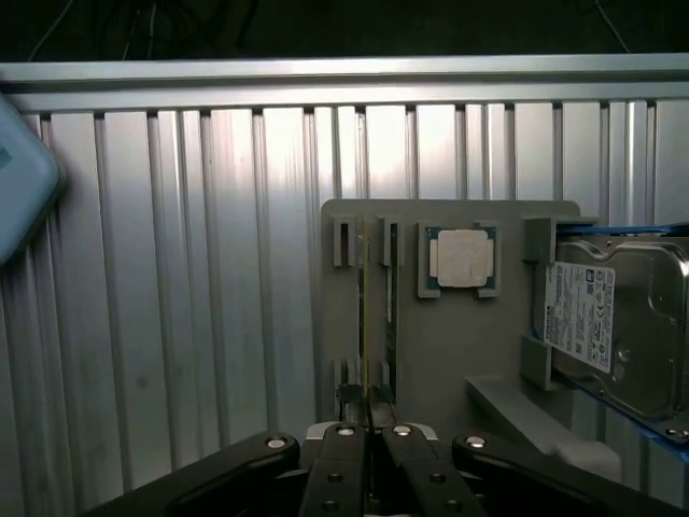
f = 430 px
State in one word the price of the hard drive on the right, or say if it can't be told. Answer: Unknown
Estimate the distance from the camera to the point at (x=505, y=102). Answer: 336 millimeters, roughly.
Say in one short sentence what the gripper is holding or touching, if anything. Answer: The fingertips are at the near end of a thin, upright board seen edge-on, but it's unclear whether they are gripping it.
The CPU seen at (x=463, y=260) is how far from the camera? Answer: Looks like 319 millimeters.
I need the actual distance from the point at (x=575, y=413) to the spot seen at (x=452, y=357), not the on-screen one. Answer: Close to 122 millimeters.
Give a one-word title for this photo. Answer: Hardware
